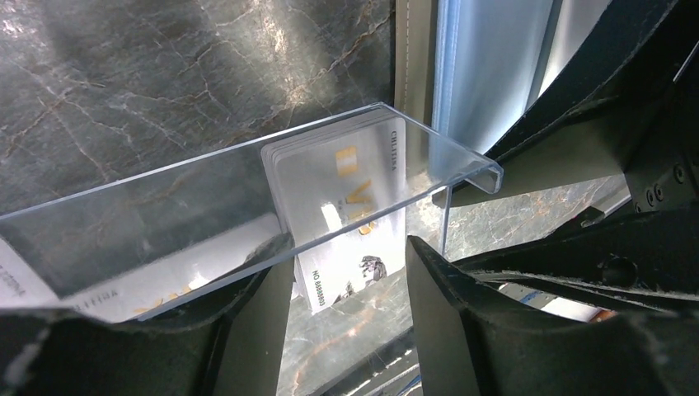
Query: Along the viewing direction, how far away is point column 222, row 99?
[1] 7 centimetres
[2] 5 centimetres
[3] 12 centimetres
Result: [3]
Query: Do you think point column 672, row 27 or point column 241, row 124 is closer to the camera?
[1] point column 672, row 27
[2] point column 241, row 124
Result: [1]
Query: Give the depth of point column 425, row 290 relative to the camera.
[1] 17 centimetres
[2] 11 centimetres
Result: [2]
